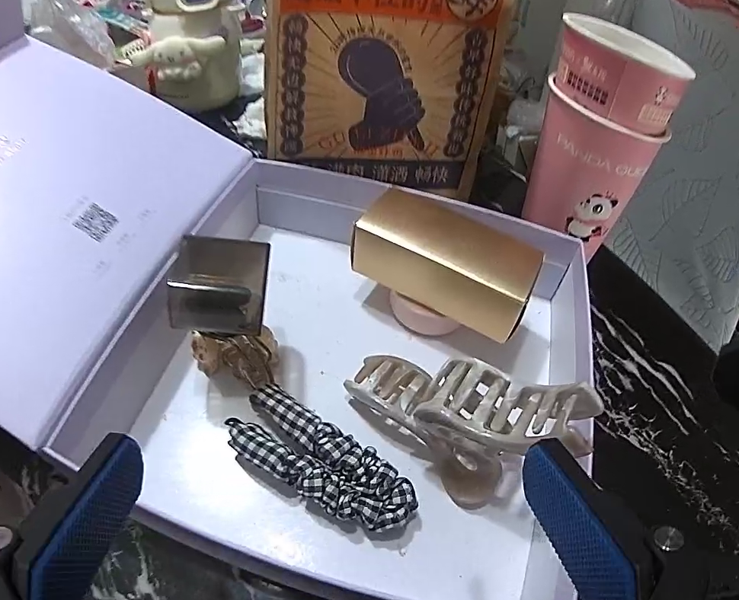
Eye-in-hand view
From the viewpoint of this photo, the printed paper bag seen at (391,48) is 0.261 m away.
The camera is separated from the checked scrunchie seen at (331,474) by 0.195 m.
In camera coordinates, the open lilac box seen at (551,581) has a depth of 0.163 m.
The range from the camera to the small amber clip seen at (235,356) is 0.239 m.
Between the gold box seen at (444,265) and the grey smoky cube seen at (220,292), the one more in the foreground is the grey smoky cube.
In the real scene, the small amber clip seen at (235,356) and the spot at (180,201) are separated by 0.094 m, point to point.
The spot at (136,486) appears at a camera distance of 0.100 m.
The z-distance from the camera to the spot at (180,201) is 0.245 m.
